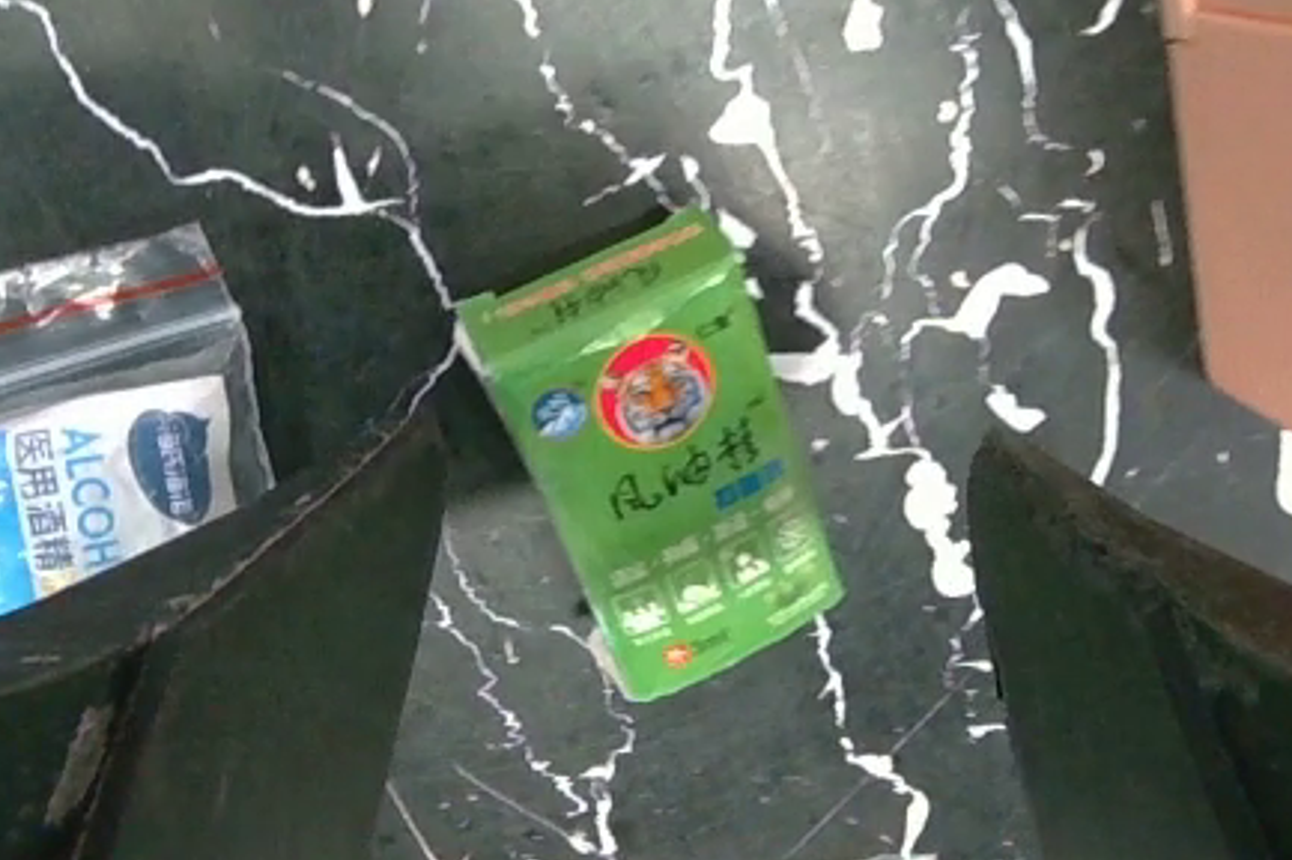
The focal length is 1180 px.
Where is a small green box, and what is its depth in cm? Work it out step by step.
Position in the image: (625, 362)
Endpoints: (551, 505), (782, 408)
Apparent size = √((782 − 551)² + (505 − 408)²) = 251 px
True size ≈ 3.2 cm
Depth = focal length × true size ÷ apparent size = 1180 × 3.2 ÷ 251 = 15.0 cm
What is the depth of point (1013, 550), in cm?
12.0
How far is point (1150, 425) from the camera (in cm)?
19.7
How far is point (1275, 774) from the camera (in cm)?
6.5
